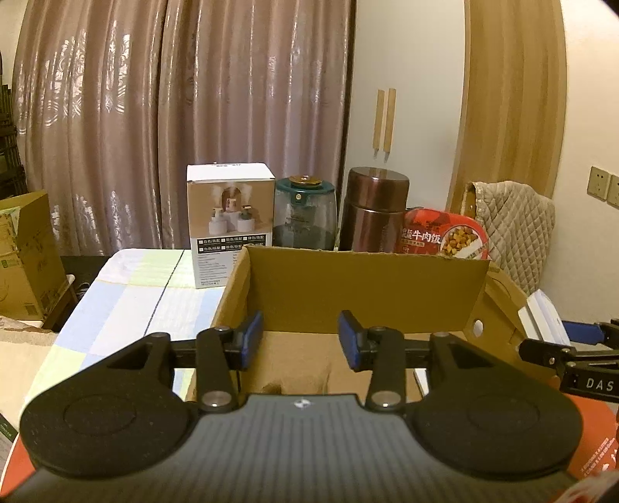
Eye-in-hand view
- I want to know how far the red meal box at 445,236 is from the camera. Give it in cm. Answer in JSON.
- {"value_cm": 52.1}
- I want to know how far the brown metal canister at 373,209 is from the camera. Give it in cm. Answer in JSON.
- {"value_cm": 46.9}
- I want to know how far the quilted cover at 515,224 is from the camera. Give it in cm. Answer in JSON.
- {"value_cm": 61.1}
